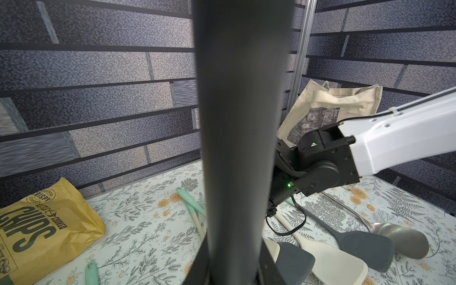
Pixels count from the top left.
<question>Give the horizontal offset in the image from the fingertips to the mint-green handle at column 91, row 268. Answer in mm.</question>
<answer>Left 279 millimeters.</answer>
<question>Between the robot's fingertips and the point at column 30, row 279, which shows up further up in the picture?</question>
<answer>The robot's fingertips.</answer>
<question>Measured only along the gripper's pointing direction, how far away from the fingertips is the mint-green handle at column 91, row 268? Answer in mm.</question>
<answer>116 millimeters.</answer>
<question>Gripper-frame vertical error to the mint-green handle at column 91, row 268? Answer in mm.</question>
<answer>Down 269 millimeters.</answer>
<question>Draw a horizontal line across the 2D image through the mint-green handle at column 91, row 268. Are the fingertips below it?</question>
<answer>No.</answer>
